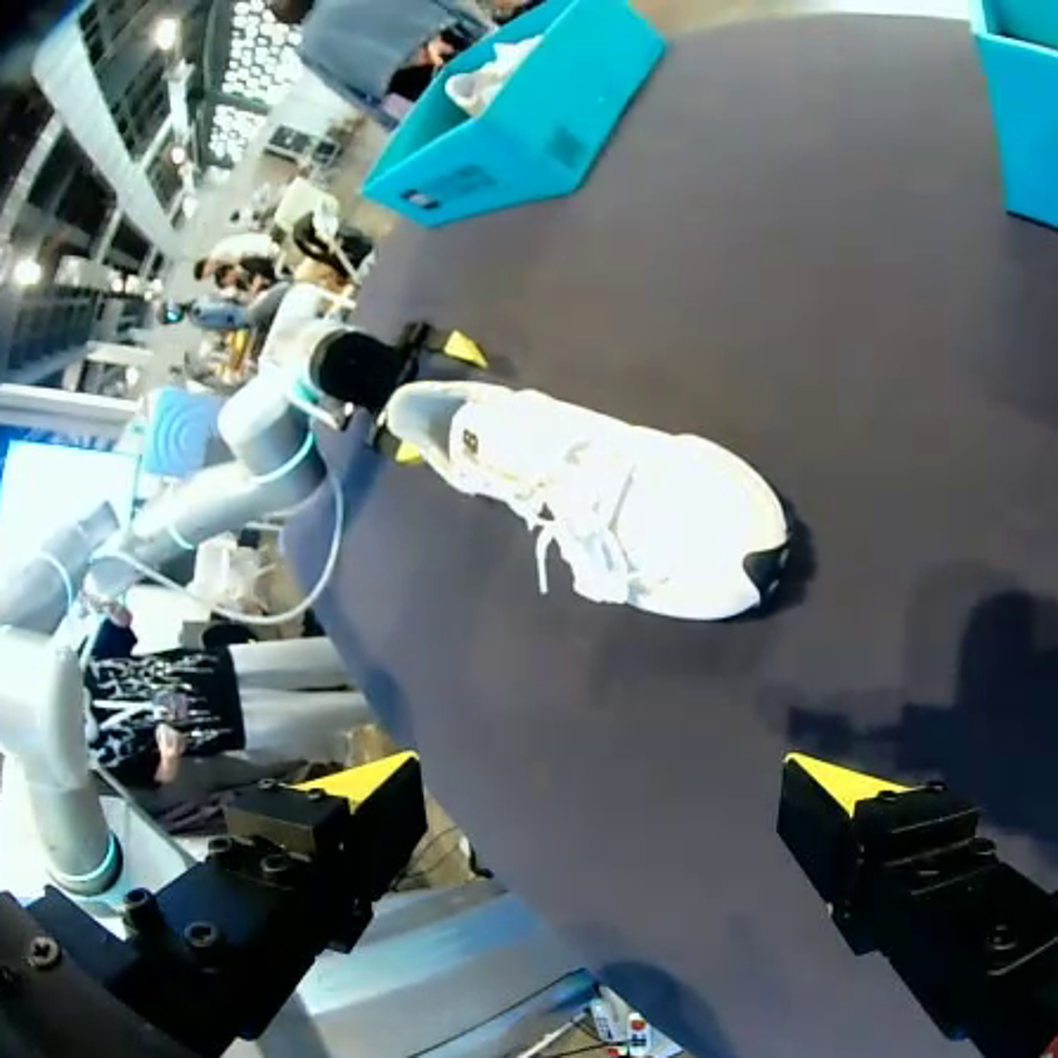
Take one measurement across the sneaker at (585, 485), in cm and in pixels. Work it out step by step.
Physical size: about 8.6 cm
Opposite edges: (564, 562), (605, 414)
Size in pixels = sqrt((605 - 564)^2 + (562 - 414)^2) = 154 px
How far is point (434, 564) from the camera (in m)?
0.486
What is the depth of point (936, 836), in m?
0.063
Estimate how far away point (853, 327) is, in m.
0.244
